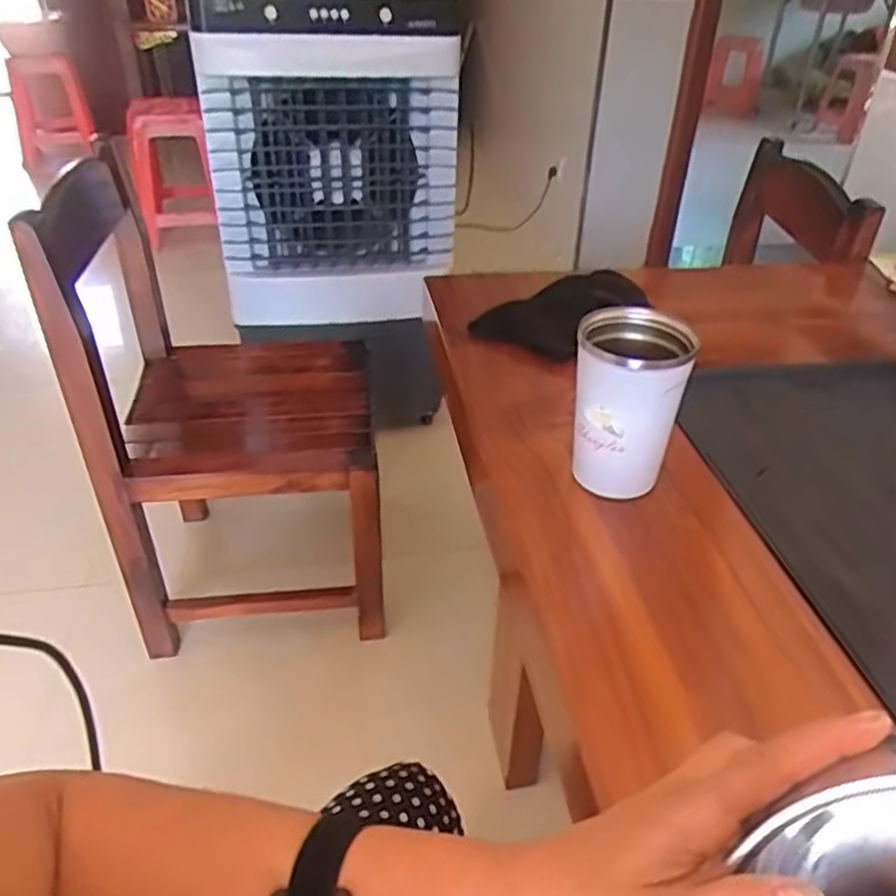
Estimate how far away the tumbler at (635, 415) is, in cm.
56.6
